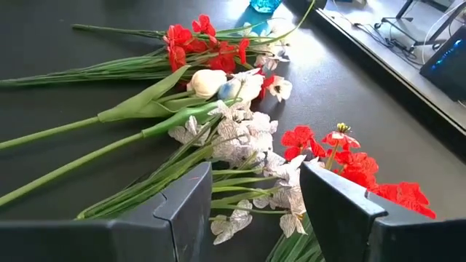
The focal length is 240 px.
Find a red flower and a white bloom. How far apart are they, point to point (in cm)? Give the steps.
Red flower: pixel (202, 28), depth ≈ 28.7 cm
White bloom: pixel (223, 228), depth ≈ 17.5 cm
Offset across the image ≈ 20.0 cm
Depth offset = 28.7 − 17.5 = 11.2 cm
Total distance = √(offset across the image² + depth offset²) = √(20.0² + 11.2²) = 22.9 cm
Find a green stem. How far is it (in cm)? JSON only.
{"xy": [15, 142], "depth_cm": 18.1}
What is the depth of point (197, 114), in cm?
21.9
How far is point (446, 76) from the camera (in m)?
2.299
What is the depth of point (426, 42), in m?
2.767
